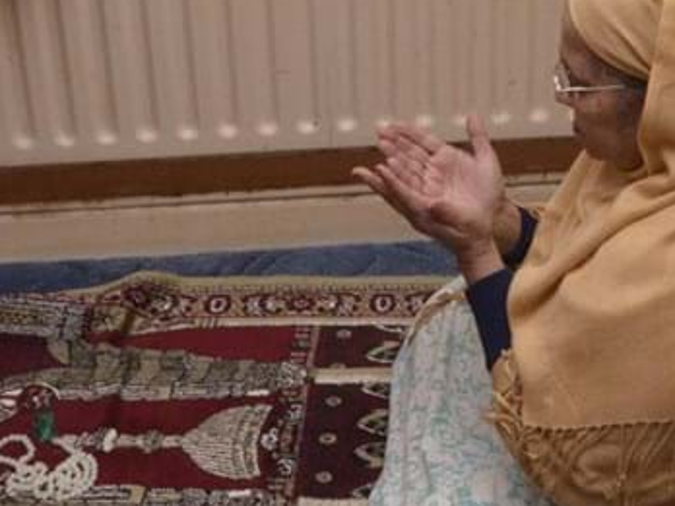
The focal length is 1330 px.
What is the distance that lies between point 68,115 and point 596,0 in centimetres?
93

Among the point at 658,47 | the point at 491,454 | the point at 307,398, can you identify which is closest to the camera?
the point at 658,47

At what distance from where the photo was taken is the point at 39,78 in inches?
73.1

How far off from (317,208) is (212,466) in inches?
22.2

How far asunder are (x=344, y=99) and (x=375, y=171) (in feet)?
1.86

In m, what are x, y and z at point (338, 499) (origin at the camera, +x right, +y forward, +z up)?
(0.00, 1.60, -0.29)

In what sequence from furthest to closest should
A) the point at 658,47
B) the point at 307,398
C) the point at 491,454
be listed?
the point at 307,398
the point at 491,454
the point at 658,47

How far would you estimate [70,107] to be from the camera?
74.6 inches

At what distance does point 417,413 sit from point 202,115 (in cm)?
59

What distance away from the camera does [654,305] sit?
3.97 ft

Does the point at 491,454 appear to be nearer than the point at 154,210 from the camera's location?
Yes

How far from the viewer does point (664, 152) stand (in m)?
1.21

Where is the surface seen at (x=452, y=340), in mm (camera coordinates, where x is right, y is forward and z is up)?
(139, 1651, -105)

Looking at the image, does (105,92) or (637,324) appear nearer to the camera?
(637,324)

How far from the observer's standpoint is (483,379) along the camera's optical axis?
5.20ft

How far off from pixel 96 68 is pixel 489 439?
78 centimetres

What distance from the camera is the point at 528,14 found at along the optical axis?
1887 millimetres

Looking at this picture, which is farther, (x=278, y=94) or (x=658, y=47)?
(x=278, y=94)

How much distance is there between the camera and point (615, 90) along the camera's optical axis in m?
1.24

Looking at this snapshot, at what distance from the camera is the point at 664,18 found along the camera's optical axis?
1.15 m

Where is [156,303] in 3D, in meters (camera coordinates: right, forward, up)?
(-0.26, 1.93, -0.07)

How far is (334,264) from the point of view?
2062 millimetres

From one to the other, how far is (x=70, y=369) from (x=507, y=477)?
651 mm
